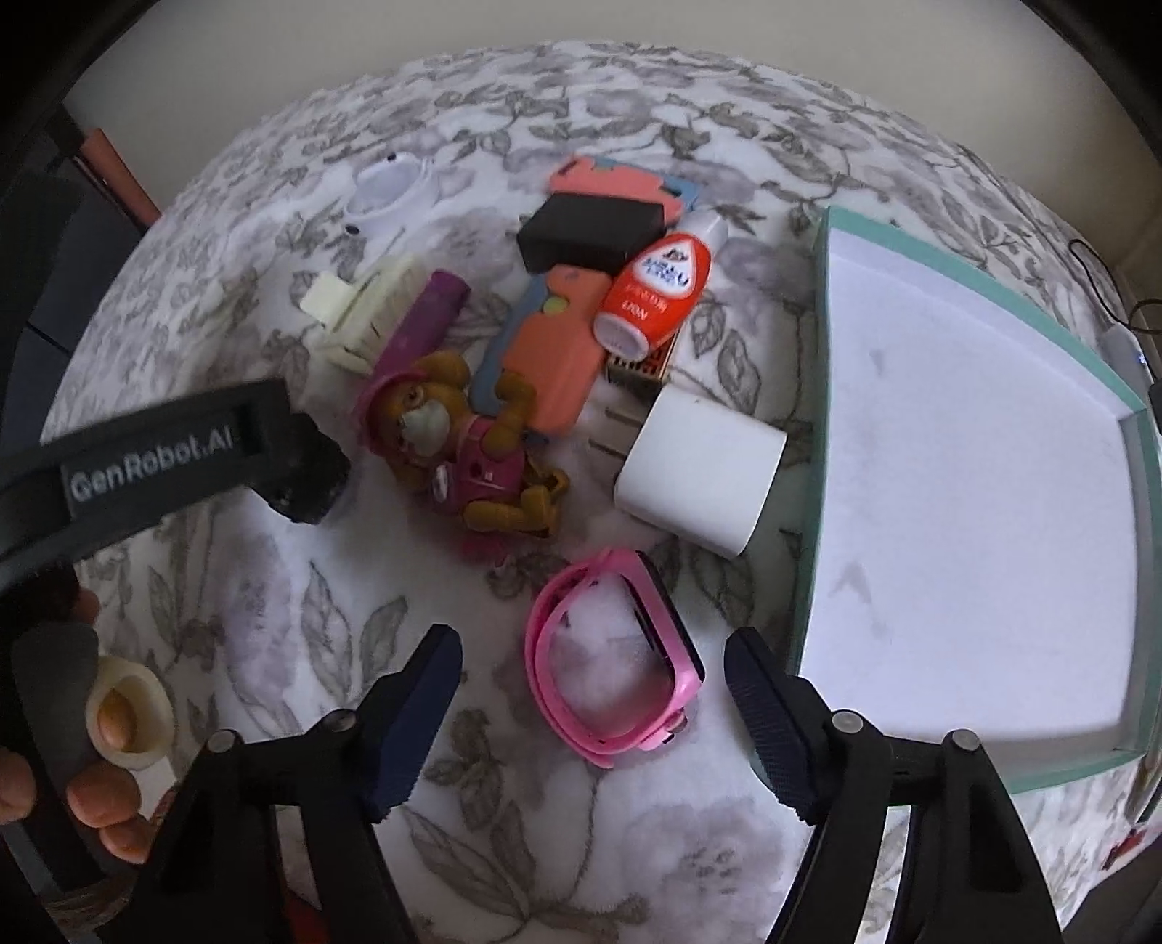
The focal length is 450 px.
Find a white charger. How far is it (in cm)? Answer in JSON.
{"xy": [700, 476], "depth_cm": 12.6}
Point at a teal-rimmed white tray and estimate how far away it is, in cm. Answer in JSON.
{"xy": [972, 494], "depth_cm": 13.8}
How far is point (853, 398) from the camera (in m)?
0.153
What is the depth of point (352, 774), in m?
0.060
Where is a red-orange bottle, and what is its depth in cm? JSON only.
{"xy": [653, 291], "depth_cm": 13.3}
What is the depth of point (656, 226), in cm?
15.3
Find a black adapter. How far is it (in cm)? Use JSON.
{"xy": [587, 233], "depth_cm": 15.2}
